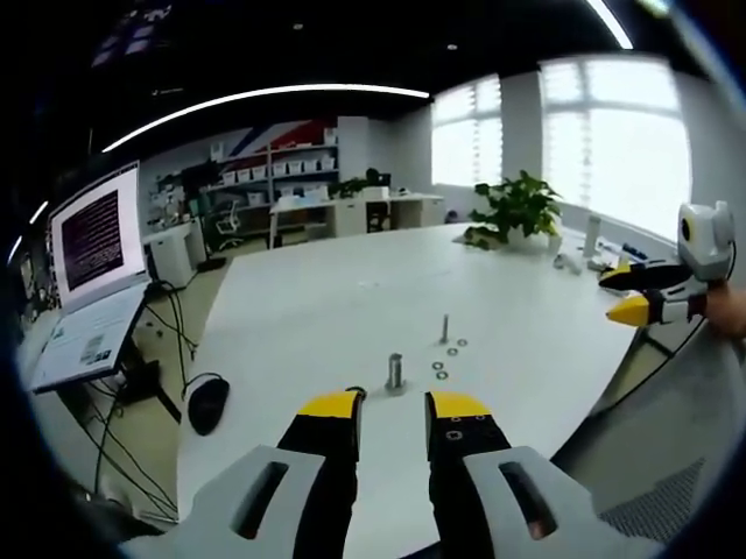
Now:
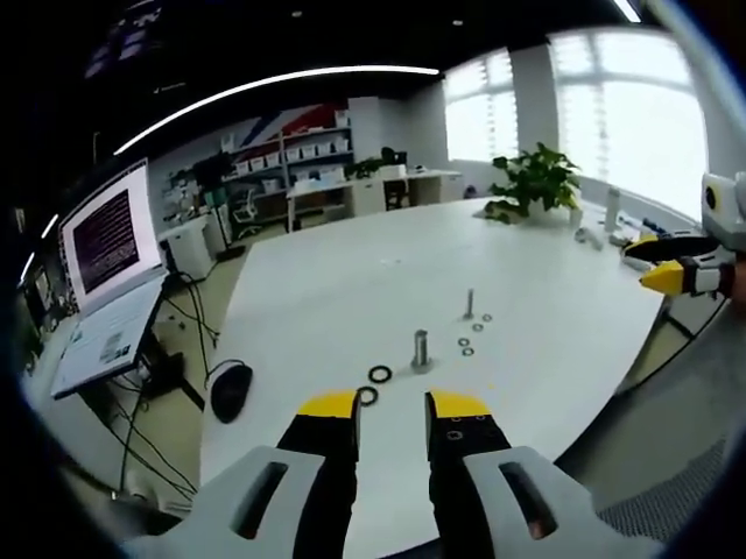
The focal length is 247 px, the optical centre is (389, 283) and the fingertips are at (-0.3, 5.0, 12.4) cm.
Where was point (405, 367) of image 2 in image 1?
[379, 389]
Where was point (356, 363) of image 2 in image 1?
[334, 382]
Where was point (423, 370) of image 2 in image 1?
[397, 393]
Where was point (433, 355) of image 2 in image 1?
[407, 378]
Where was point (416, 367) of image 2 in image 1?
[390, 389]
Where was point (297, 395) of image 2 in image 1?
[277, 410]
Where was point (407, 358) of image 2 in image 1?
[381, 380]
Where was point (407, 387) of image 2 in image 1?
[382, 407]
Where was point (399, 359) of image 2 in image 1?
[373, 380]
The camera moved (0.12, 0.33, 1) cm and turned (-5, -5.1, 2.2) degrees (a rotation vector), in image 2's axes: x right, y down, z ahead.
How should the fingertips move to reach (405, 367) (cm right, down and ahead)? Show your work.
In image 1: (379, 389)
Lens distortion: small
Corrected for the turn = (379, 389) rotated by (5, 5.1, -2.2) degrees = (405, 364)
Parallax in y = 364 - 367 = -3 px, too small to triangulate
Depth by eye ≈ 36.1 cm
Right of the camera ≈ 2.4 cm
Down from the camera ≈ 12.7 cm
From the fingertips = (right, down, depth) - fingertips = (2.4, 12.7, 36.1) - (-0.3, 5.0, 12.4) = (2.7, 7.7, 23.7) cm
If I closed now, would that point be between the fingertips? no
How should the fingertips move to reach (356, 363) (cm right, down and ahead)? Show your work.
In image 1: (334, 382)
Lens distortion: small
Corrected for the turn = (334, 382) rotated by (5, 5.1, -2.2) degrees = (361, 358)
Parallax in x = 361 - 356 = 5 px, too small to triangulate
Depth by eye ≈ 37.5 cm
Right of the camera ≈ -5.3 cm
Down from the camera ≈ 12.7 cm
From the fingertips = (right, down, depth) - fingertips = (-5.3, 12.7, 37.5) - (-0.3, 5.0, 12.4) = (-5.0, 7.7, 25.1) cm
If I closed now, would that point be between the fingertips? no
